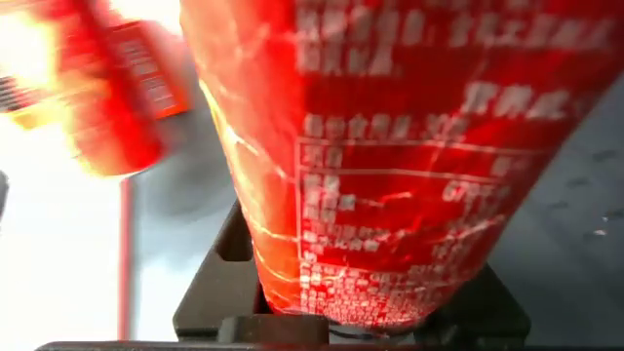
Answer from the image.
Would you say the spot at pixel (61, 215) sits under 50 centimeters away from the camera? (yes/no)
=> yes
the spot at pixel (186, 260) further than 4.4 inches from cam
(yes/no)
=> yes
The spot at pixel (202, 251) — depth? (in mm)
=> Looks like 241 millimeters.
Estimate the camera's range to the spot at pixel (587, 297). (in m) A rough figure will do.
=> I'd say 0.20 meters.
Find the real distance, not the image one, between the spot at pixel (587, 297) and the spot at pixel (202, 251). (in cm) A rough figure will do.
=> Estimated: 26 centimeters.
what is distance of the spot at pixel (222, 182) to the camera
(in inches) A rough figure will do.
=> Roughly 11 inches.
